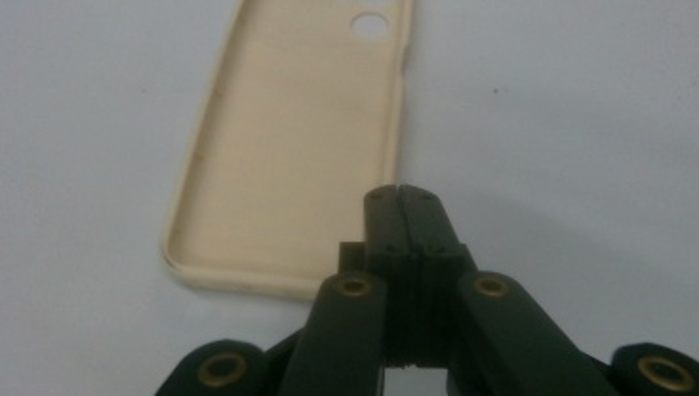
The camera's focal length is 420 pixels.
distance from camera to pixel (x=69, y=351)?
Estimated at 0.15 meters.

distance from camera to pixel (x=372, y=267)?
Estimated at 0.08 meters.

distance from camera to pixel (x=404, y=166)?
Estimated at 0.16 meters.

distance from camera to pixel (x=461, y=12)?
Estimated at 0.19 meters.

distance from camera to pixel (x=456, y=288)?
Estimated at 0.07 meters.

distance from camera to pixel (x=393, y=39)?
Estimated at 0.18 meters.

